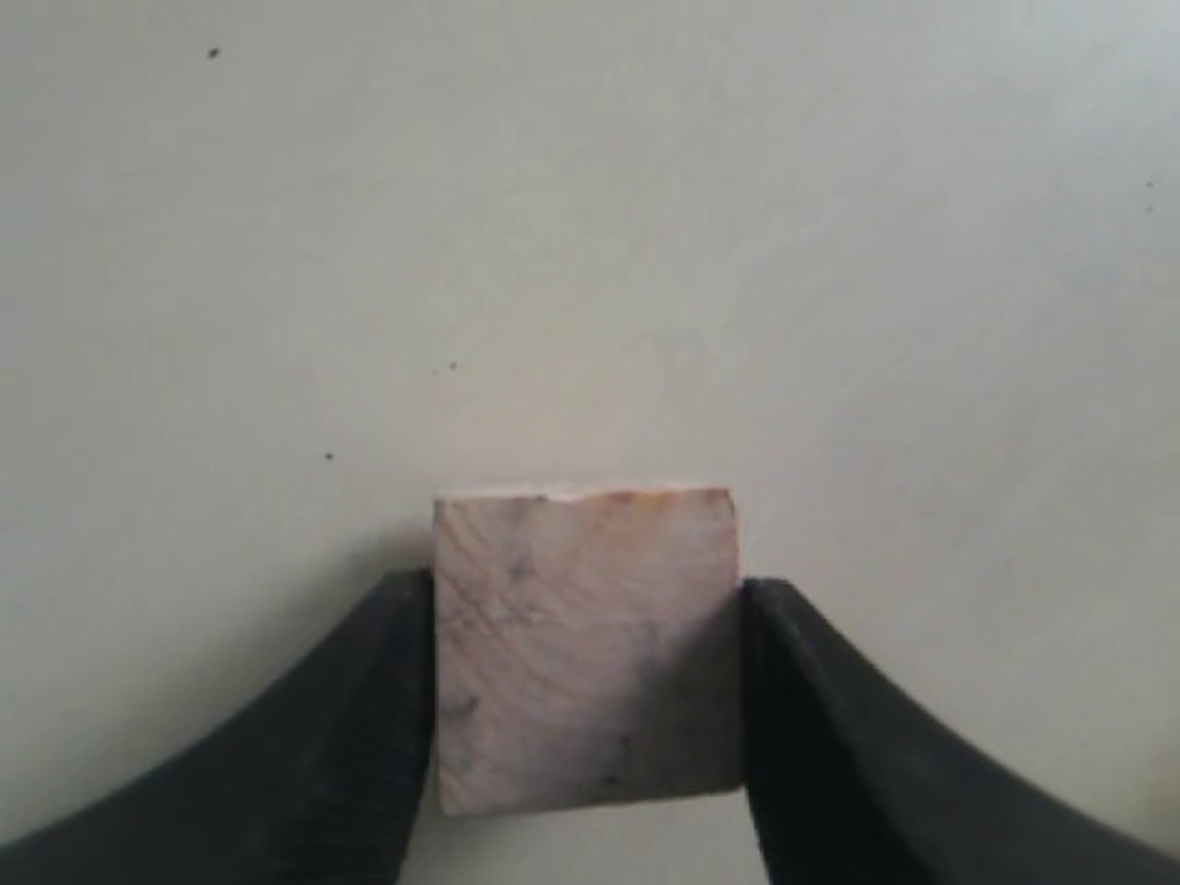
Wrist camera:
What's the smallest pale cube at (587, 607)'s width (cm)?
3.7 centimetres
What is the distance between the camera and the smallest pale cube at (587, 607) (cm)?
10.9 centimetres
